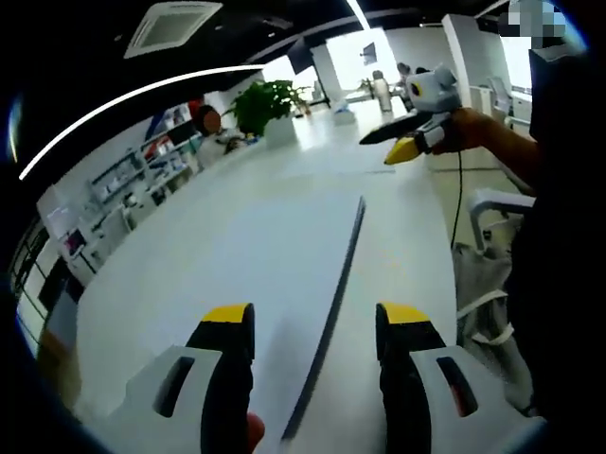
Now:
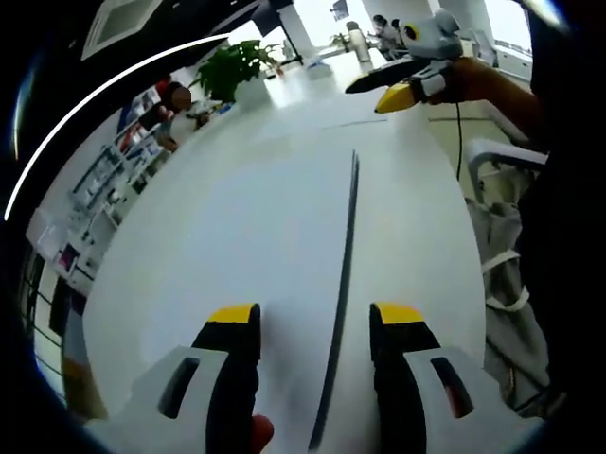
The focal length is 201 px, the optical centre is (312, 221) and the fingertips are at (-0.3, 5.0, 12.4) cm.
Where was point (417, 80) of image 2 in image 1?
[420, 134]
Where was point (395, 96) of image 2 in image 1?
[402, 149]
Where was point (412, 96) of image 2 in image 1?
[416, 148]
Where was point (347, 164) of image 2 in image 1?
[353, 207]
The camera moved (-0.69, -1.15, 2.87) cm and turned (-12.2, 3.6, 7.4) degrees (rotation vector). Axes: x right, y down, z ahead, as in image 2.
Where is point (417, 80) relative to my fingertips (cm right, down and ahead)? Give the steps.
In image 1: (420, 134)
Lens distortion: too large to triangulate
Depth: about 15.9 cm
Right of the camera: about 11.5 cm
Down from the camera: about -15.6 cm
Offset = (right, down, depth) - fingertips = (11.5, -15.6, 15.9) - (-0.3, 5.0, 12.4) = (11.8, -20.6, 3.5) cm
Between the fingers? no
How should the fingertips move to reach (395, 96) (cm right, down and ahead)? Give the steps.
In image 1: (402, 149)
Lens distortion: too large to triangulate
Depth: about 17.0 cm
Right of the camera: about 8.7 cm
Down from the camera: about -13.2 cm
Offset = (right, down, depth) - fingertips = (8.7, -13.2, 17.0) - (-0.3, 5.0, 12.4) = (9.0, -18.2, 4.6) cm
Between the fingers? no
